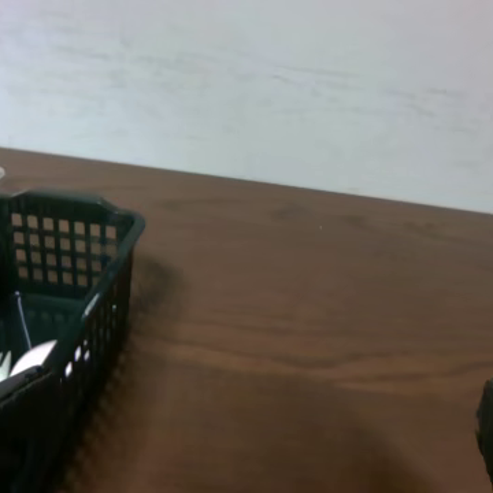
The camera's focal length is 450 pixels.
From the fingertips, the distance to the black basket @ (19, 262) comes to 0.316 m.
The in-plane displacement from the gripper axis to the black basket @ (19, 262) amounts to 0.194 m left and 0.084 m down.
